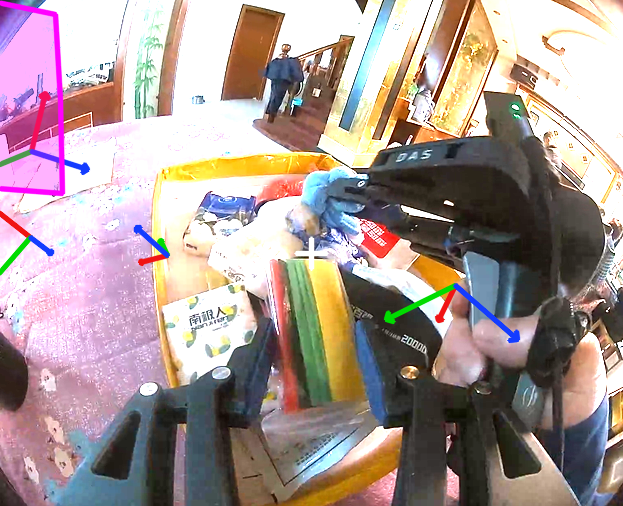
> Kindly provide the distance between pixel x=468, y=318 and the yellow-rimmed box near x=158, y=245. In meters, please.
About 0.203 m, straight-line.
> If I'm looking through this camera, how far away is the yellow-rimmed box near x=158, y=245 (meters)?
I'd estimate 0.161 m.
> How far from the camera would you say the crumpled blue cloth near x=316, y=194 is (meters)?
It's about 0.200 m away.
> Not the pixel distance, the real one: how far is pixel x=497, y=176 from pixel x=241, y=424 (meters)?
Roughly 0.124 m.
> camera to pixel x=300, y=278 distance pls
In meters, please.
It's about 0.124 m away.
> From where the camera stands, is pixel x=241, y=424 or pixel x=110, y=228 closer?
The nearer one is pixel x=241, y=424.
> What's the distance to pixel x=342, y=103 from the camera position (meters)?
Somewhere near 1.868 m.
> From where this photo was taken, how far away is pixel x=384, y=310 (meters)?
That's 0.143 m.
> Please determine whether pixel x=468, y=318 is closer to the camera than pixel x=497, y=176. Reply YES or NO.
NO
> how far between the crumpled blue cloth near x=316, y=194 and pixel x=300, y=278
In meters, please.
Roughly 0.097 m in a straight line.
